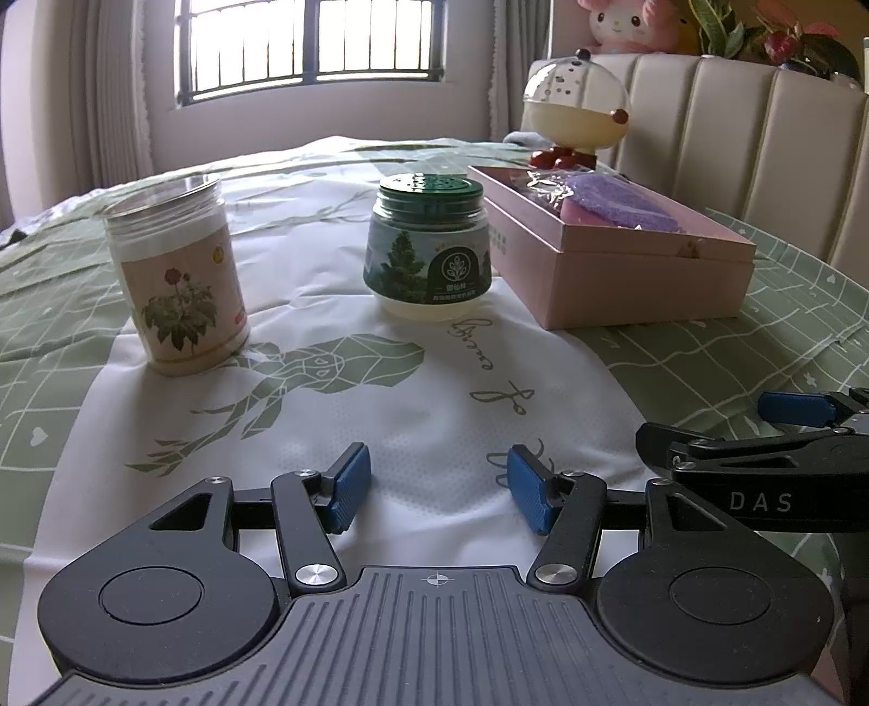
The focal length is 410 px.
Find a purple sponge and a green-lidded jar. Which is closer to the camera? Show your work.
Purple sponge: at (602, 194), depth ≈ 28.4 cm
Green-lidded jar: at (427, 258), depth ≈ 22.8 cm
Depths: 22.8 < 28.4
Closer to the camera: green-lidded jar
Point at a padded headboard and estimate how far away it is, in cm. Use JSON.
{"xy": [755, 160], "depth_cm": 45.4}
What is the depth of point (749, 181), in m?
0.480
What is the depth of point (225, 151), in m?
1.643
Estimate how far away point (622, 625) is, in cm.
4.5
